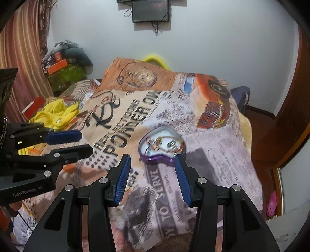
- what is distance of the jewelry at pixel column 166, row 145 to the camera
(Unit: cm)
- approximately 25.2 cm
- What's the distance to the spot at pixel column 198, row 96 from the camera position? (Unit: cm)
- approximately 53.1 cm
- Which is the more distant of the spot at pixel column 224, row 133 and the spot at pixel column 122, row 46?
- the spot at pixel column 122, row 46
- Next: the spot at pixel column 195, row 130 or the spot at pixel column 53, row 154, which is closer to the camera?
- the spot at pixel column 53, row 154
- How do the spot at pixel column 100, row 52 and the spot at pixel column 227, row 139 compare, which is closer to the camera?
- the spot at pixel column 227, row 139
